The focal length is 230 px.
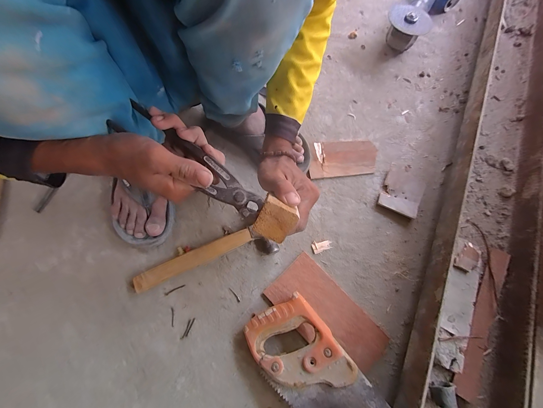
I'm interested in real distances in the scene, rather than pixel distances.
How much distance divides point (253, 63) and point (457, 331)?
1.466ft

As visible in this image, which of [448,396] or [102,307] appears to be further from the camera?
[102,307]

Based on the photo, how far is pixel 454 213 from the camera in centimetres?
39.2

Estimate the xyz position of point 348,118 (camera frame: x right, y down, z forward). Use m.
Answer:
(0.178, -0.198, 0.544)

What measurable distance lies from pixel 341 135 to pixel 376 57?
275 millimetres

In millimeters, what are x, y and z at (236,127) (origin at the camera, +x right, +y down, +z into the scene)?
(-68, -151, 460)

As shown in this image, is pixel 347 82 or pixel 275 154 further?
pixel 347 82

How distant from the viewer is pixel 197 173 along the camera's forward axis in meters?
0.238

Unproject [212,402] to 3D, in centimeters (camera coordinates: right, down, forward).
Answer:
(-8.8, 29.7, 35.1)

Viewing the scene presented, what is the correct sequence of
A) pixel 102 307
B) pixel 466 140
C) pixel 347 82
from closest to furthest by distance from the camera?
pixel 102 307 → pixel 466 140 → pixel 347 82

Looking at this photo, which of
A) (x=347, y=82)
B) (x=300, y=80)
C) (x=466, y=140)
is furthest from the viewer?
(x=347, y=82)

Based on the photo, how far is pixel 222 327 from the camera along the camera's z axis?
38.7 cm

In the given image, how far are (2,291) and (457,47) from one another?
1137mm

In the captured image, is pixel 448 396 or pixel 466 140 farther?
pixel 466 140

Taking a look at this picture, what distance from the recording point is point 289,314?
36.3 centimetres

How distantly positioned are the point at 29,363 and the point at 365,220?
1.974 ft

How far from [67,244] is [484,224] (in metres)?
0.762

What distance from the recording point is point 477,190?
443 mm

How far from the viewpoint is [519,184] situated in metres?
0.435

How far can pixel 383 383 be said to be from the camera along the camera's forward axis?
366 millimetres

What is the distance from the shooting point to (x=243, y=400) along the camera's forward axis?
353 mm

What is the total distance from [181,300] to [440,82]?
30.10 inches

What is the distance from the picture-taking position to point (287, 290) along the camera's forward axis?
405 millimetres
